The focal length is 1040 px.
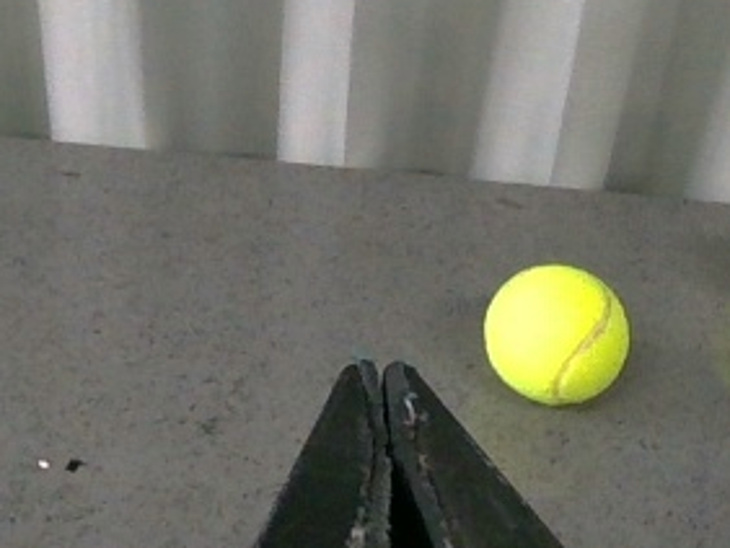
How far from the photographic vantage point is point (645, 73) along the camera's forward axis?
64.8cm

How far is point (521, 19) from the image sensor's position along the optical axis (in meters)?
0.62

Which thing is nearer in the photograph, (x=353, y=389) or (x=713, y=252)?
(x=353, y=389)

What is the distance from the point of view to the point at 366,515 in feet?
0.26

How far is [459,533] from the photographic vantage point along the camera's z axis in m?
0.08

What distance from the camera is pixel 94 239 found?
588 millimetres

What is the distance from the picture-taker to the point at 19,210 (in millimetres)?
603

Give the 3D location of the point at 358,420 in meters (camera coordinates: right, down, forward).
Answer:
(-0.001, 0.012, 0.089)

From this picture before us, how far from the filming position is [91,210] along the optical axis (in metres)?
0.61

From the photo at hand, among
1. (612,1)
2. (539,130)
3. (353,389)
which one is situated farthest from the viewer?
(539,130)

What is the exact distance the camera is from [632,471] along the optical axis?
19.14 inches

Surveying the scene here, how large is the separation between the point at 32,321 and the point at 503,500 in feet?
1.57

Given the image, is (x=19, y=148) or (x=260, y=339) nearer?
(x=260, y=339)

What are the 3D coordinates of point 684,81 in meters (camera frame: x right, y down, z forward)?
(0.199, -0.121, 0.658)

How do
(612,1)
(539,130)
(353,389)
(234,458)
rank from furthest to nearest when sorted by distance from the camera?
(539,130)
(612,1)
(234,458)
(353,389)

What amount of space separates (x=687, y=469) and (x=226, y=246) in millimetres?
268

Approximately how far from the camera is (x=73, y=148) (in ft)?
2.18

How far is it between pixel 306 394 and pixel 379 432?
41.8 cm

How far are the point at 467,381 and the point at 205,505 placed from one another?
0.494 feet

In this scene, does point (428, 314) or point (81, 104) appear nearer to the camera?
point (428, 314)

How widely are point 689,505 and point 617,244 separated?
20.7 centimetres

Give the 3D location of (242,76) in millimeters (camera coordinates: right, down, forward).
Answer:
(-81, -130, 665)

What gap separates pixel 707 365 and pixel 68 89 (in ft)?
1.40
